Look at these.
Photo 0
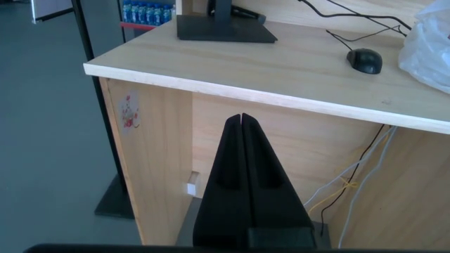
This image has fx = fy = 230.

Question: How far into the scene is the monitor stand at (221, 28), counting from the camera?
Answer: 52.9 cm

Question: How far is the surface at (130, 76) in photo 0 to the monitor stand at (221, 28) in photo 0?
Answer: 30.7 cm

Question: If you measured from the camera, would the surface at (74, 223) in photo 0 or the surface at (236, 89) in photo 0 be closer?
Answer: the surface at (236, 89) in photo 0

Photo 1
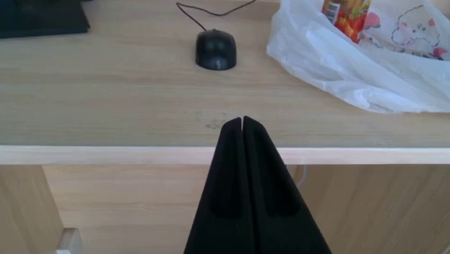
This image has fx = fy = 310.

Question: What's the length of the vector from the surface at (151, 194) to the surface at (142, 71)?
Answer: 65.5 cm

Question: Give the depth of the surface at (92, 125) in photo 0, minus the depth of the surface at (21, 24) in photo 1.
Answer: 113.8 cm

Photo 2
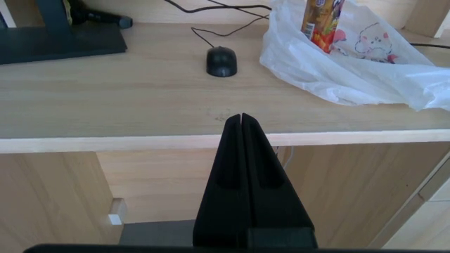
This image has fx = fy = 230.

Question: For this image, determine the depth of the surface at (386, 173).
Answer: 43.2 cm

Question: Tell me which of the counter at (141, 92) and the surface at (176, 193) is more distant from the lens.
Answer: the surface at (176, 193)

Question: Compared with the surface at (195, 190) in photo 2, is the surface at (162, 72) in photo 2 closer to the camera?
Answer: yes

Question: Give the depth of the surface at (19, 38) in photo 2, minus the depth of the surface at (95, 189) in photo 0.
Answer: -79.3 cm

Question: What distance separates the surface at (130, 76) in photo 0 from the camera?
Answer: 30.2 cm

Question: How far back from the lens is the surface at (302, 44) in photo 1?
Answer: 35.2 cm

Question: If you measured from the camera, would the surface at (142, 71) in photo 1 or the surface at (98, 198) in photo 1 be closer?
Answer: the surface at (142, 71) in photo 1

